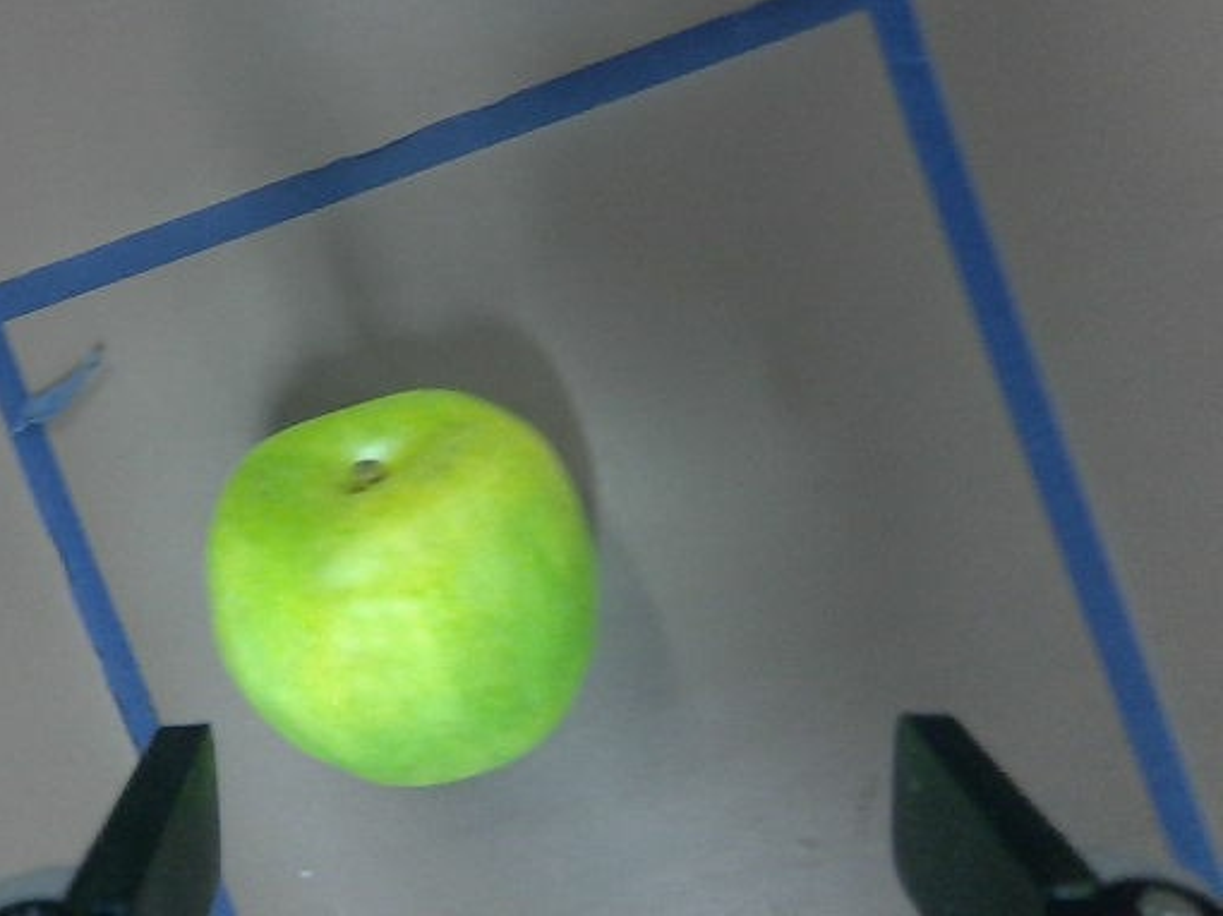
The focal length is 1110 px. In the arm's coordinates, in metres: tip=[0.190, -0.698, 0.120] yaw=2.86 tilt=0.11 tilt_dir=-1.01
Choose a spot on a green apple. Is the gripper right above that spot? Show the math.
Green apple: at (404, 550)
Going straight down, the gripper lands at: (553, 622)
Offset right in the image ≈ -0.028 m
Offset up in the image ≈ 0.016 m
Image right, in the arm's axes = (cos(yaw), sin(yaw)) = (cos(2.86), sin(2.86)) = (-0.961, 0.278)
Image up, in the arm's axes = (-sin(yaw), cos(yaw)) = (-0.278, -0.961)
Move = offset right · image right + offset up · image up = -0.028 · (-0.961, 0.278) + 0.016 · (-0.278, -0.961) = (0.022, -0.023) m
Target = tip + move = (0.190, -0.698) + (0.022, -0.023) = (0.212, -0.721) m
Distance to move = √(0.022² + (-0.023)²) = 0.032 m
Lined up (within 0.02 m)? 0.032 ≥ 0.02, so no
